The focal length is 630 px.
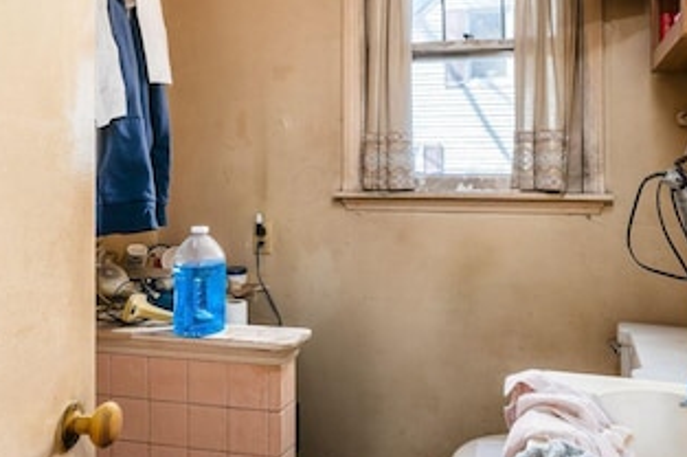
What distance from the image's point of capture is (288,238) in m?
2.43

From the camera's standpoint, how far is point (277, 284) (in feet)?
8.04

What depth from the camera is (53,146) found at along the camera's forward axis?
2.38 feet

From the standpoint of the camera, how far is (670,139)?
1.95 meters

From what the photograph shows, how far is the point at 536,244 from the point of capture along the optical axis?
2111 mm

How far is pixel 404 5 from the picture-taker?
222 cm

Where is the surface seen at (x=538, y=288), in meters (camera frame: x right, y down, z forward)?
(0.68, 0.20, 2.12)

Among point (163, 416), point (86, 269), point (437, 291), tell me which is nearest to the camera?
point (86, 269)

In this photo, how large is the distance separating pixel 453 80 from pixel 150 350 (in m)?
1.32

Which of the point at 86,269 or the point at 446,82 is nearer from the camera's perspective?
the point at 86,269

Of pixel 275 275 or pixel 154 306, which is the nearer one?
pixel 154 306

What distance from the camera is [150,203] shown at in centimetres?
175

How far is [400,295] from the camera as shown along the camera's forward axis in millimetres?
2293

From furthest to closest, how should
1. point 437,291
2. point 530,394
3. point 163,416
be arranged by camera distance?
point 437,291
point 163,416
point 530,394

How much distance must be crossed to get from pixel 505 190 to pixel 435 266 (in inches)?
14.5

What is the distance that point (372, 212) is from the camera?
2.31 metres

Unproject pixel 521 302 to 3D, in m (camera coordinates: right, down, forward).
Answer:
(0.62, 0.25, 2.14)

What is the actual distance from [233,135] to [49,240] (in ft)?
5.93

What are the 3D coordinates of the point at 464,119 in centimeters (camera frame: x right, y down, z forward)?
(45, -40, 223)

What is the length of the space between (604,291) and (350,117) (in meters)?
1.08

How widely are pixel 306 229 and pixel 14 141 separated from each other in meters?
1.75

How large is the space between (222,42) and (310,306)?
3.50 feet

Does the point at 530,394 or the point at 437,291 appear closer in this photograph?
the point at 530,394
